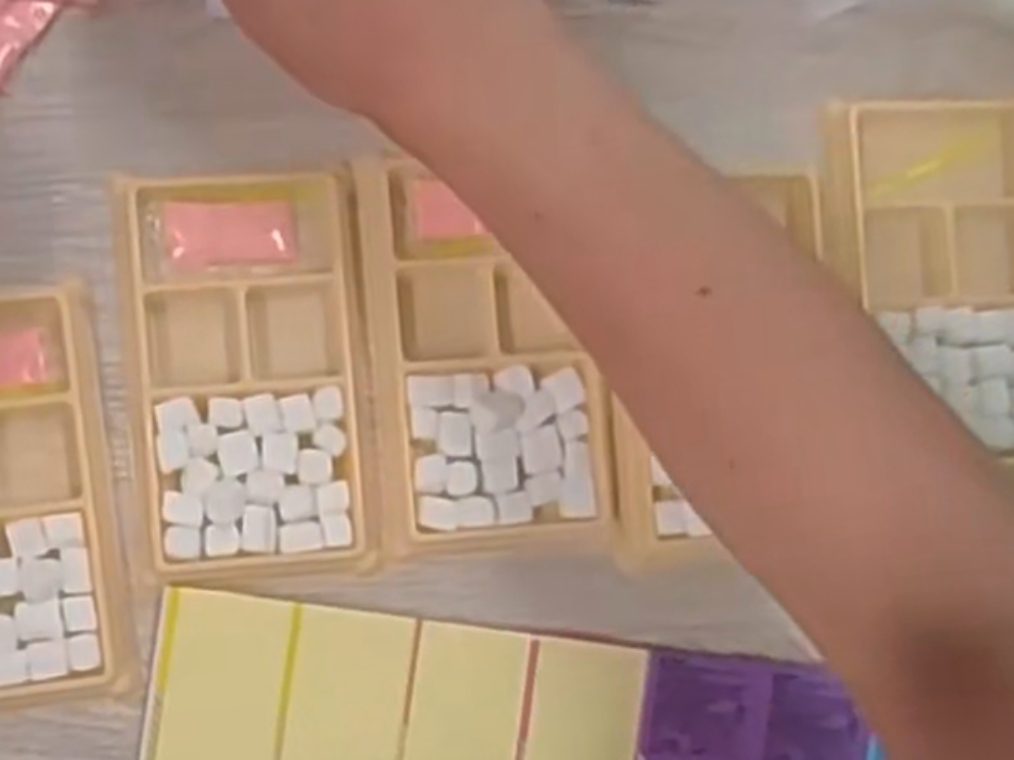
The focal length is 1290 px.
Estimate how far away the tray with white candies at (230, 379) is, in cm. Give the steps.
Edges: (233, 176), (264, 582)
Actual span ≈ 13.3 cm
Span in the image = √((264 − 233)² + (582 − 176)²) = 407 px
Distance from the camera = focal length × actual span / span in the image = 1290 × 13.3 / 407 = 42.2 cm
